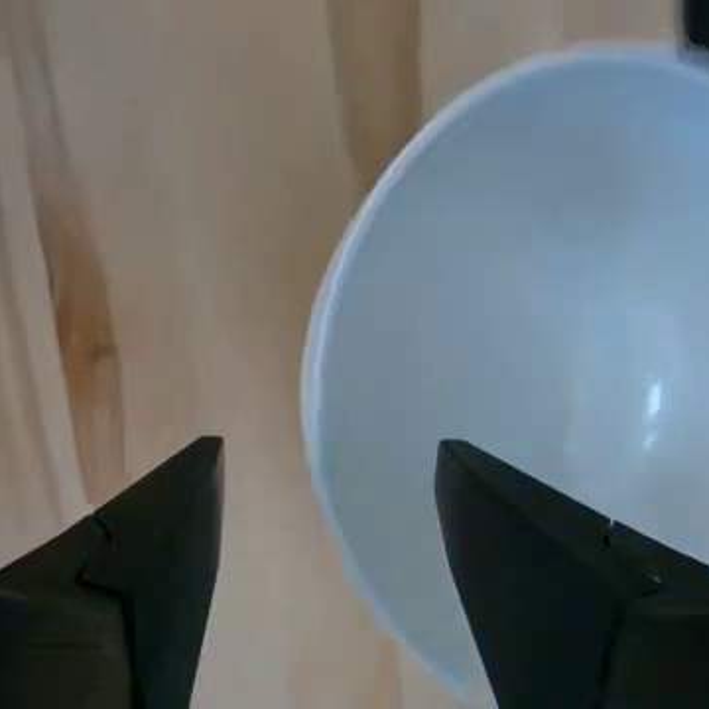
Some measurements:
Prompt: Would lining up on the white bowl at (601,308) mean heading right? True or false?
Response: True

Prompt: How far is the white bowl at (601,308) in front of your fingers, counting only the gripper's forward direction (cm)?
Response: 9.5cm

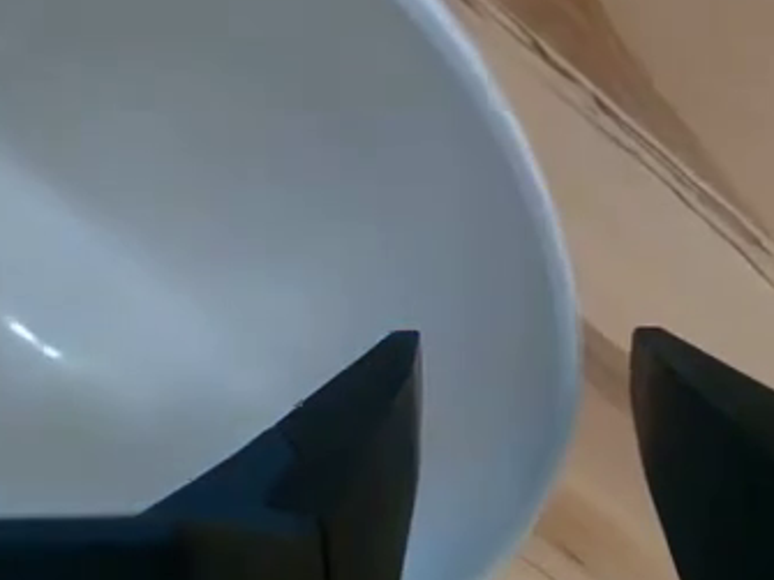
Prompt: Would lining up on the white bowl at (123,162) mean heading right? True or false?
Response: False

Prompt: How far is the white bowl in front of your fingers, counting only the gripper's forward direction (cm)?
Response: 5.4cm

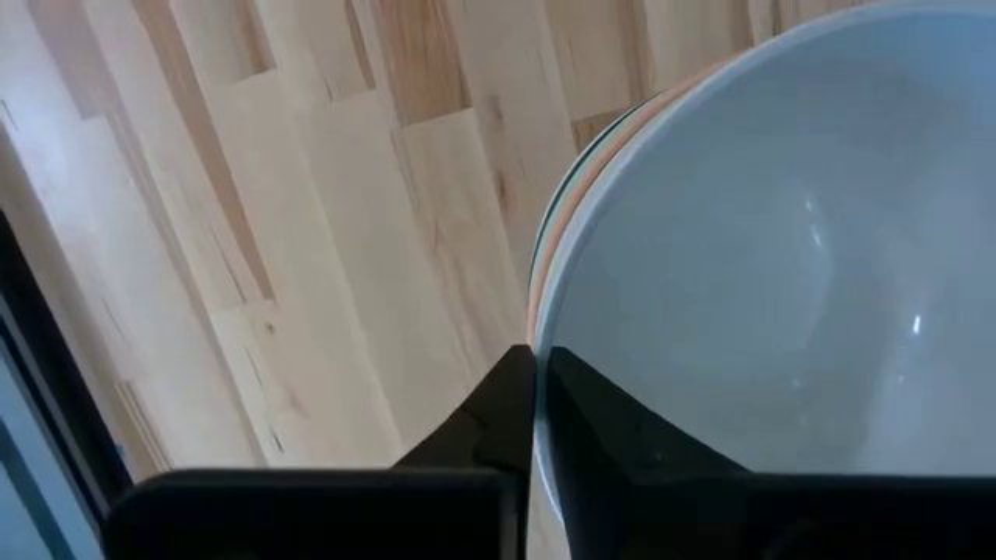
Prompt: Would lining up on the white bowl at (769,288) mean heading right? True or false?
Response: True

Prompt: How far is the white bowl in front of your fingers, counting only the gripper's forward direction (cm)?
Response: 3.6cm

